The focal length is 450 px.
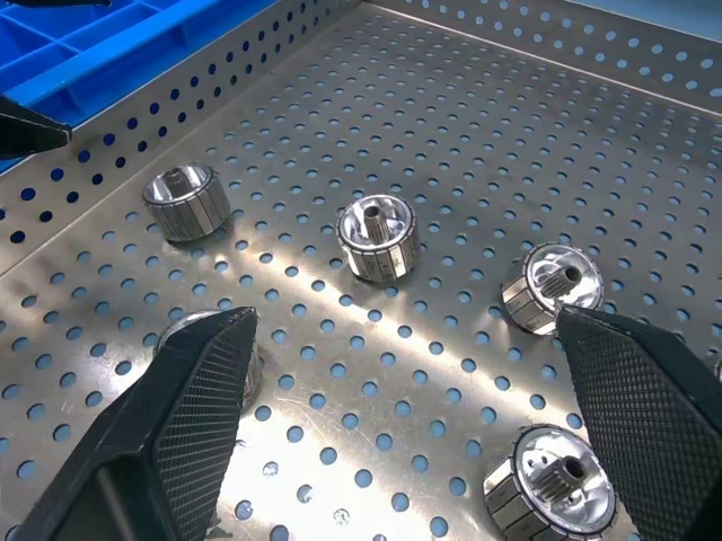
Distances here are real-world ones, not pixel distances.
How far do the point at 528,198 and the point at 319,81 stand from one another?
174 millimetres

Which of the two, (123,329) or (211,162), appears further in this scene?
(211,162)

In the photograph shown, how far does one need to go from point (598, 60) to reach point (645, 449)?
1.179ft

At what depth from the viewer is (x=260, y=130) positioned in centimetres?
29.6

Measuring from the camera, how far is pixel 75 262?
9.04 inches

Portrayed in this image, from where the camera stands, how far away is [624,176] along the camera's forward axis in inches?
11.12

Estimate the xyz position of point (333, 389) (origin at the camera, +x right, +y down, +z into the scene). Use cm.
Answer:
(-1.0, 5.3, 19.6)

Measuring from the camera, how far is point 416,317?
0.219 meters

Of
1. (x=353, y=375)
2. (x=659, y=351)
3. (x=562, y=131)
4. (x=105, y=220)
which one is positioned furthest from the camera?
(x=562, y=131)

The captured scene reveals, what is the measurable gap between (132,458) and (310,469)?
132mm

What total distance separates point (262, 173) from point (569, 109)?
225 mm

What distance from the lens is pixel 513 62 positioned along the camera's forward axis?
35.6cm

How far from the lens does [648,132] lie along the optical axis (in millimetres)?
308

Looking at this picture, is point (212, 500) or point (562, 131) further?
point (562, 131)

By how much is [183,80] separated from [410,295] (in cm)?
18.9

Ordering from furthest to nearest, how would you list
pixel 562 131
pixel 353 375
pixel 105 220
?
pixel 562 131, pixel 105 220, pixel 353 375

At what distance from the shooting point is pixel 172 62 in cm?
26.8

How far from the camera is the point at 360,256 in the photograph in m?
0.211

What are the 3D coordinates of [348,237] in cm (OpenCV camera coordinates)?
(-0.4, -1.5, 21.5)

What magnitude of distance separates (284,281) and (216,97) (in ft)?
0.502

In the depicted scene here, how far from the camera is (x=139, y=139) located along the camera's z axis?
0.259 m

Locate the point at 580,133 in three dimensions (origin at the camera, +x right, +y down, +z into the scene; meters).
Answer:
(0.157, -0.094, 0.308)

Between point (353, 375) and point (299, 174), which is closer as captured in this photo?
point (353, 375)
